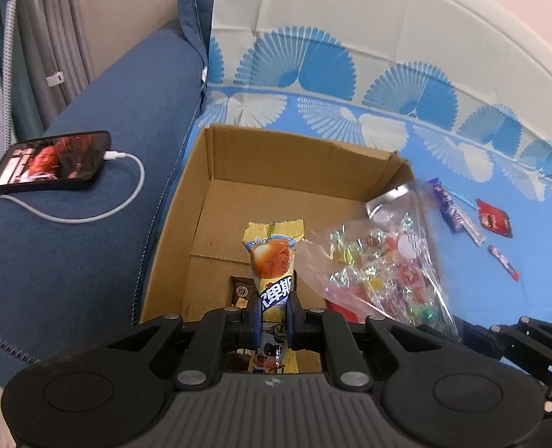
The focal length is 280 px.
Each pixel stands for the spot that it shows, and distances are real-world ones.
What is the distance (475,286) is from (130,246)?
0.537 m

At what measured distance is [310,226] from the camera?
39.3 centimetres

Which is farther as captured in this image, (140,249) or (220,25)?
(220,25)

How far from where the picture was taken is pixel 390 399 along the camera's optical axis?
1.92 inches

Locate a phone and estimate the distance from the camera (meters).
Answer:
(55, 162), 0.219 meters

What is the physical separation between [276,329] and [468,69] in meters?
0.751

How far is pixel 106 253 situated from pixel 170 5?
2.424ft

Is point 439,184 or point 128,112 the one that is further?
point 439,184

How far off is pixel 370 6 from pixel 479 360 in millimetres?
642

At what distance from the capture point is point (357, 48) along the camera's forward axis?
50.3 centimetres

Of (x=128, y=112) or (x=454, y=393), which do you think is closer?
(x=454, y=393)

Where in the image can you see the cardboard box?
[305, 160]

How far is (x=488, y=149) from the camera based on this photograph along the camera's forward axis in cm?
64.0

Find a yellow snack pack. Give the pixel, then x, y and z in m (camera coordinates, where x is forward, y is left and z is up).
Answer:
[273,264], at (0.141, 0.001, -0.021)

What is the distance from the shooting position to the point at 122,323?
0.803ft

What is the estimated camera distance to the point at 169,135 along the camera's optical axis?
37.3 cm

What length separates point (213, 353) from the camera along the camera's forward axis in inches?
2.69

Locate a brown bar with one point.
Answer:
[243, 290]

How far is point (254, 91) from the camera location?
1.900 feet

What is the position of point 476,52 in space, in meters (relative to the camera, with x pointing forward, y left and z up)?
(0.454, -0.499, 0.432)

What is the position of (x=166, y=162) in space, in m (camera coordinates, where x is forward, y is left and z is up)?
(0.364, 0.154, 0.088)
